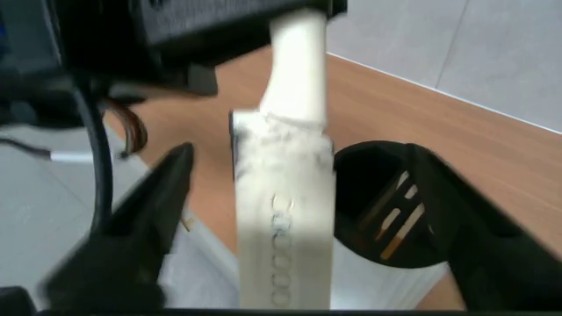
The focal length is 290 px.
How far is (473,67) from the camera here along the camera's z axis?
63.5 centimetres

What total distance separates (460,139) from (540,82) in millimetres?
173

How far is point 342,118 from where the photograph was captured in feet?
2.240

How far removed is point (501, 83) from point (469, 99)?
0.243 ft

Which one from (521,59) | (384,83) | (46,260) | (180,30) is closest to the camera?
(180,30)

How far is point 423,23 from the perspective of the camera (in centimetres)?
65.6

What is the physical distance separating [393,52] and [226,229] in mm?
609

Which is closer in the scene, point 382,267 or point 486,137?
point 382,267

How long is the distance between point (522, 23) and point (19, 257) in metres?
1.492

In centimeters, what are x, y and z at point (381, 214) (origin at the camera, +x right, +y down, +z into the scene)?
(9.7, 5.5, 27.4)

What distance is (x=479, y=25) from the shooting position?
1.911ft

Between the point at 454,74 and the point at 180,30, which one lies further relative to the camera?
the point at 454,74

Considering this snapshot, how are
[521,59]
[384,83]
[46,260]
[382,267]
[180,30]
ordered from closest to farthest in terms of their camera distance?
1. [180,30]
2. [382,267]
3. [521,59]
4. [384,83]
5. [46,260]

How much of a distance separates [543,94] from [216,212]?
2.250 feet

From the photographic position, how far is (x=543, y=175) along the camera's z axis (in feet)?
1.772

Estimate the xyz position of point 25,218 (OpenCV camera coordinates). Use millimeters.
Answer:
(-805, 194, 914)

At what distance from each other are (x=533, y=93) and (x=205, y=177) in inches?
27.22

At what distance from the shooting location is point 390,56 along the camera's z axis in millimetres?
762

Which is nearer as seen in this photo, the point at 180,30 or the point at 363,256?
the point at 180,30

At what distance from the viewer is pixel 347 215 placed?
279 millimetres

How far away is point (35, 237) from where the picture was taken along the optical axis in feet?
3.137

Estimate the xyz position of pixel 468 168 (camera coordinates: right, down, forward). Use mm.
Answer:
(372, 21, 564)

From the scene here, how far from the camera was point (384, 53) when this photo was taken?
769 mm
